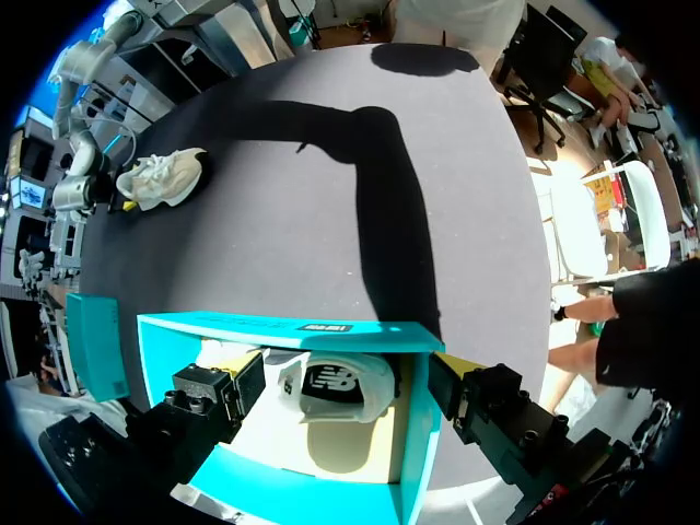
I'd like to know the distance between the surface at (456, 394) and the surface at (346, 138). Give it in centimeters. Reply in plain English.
Straight-line distance, the surface at (456, 394) to the surface at (346, 138): 38.4 cm.
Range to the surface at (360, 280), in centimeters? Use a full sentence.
Looking through the camera, the surface at (360, 280) is about 31.6 cm away.
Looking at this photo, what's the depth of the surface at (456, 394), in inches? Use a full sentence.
The z-distance from the camera to the surface at (456, 394) is 3.1 in.
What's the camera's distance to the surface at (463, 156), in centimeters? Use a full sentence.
Looking through the camera, the surface at (463, 156) is about 31.2 cm away.
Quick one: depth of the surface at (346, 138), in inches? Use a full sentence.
The surface at (346, 138) is at a depth of 13.6 in.
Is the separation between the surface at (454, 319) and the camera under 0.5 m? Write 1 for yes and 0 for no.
1
